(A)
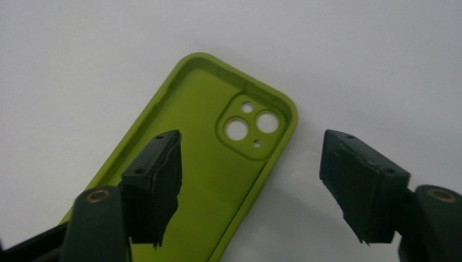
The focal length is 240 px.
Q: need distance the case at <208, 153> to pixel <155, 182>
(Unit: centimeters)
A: 6.8 cm
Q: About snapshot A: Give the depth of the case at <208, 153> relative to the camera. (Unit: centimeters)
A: 13.5 cm
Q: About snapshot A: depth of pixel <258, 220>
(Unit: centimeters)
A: 12.5 cm
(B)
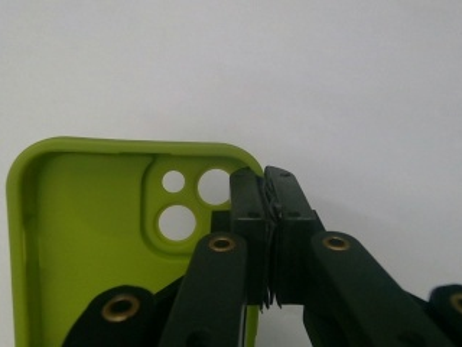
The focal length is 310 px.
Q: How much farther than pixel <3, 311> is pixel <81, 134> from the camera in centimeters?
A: 4.7 cm
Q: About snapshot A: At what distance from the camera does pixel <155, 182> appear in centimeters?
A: 6.7 cm
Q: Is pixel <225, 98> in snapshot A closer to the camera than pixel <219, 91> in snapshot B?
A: yes
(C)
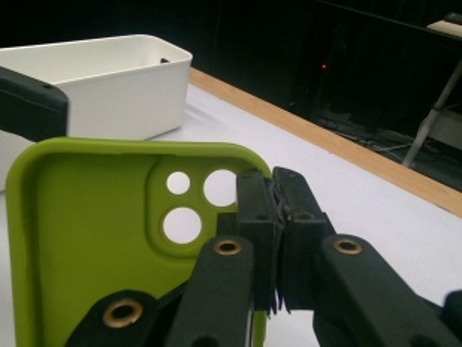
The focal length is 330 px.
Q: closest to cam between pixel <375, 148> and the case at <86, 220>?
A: the case at <86, 220>
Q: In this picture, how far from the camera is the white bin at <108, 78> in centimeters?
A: 31.1 cm
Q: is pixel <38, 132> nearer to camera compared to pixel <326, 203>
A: yes
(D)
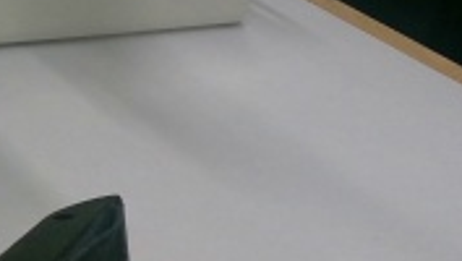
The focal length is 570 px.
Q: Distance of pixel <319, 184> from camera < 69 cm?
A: yes
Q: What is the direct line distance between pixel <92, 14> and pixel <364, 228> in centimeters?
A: 22.3 cm
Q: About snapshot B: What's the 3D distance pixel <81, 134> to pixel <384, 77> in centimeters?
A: 22.3 cm
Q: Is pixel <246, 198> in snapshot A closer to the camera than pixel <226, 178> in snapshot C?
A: yes
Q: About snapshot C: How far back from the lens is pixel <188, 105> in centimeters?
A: 49.1 cm
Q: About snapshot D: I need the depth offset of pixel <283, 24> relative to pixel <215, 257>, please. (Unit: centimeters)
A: 25.5 cm
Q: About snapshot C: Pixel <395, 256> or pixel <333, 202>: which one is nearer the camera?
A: pixel <395, 256>
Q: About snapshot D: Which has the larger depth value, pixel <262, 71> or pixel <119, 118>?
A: pixel <262, 71>
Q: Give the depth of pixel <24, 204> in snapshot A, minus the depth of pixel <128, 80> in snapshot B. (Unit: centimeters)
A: -10.8 cm
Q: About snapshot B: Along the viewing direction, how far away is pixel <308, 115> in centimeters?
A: 21.9 cm
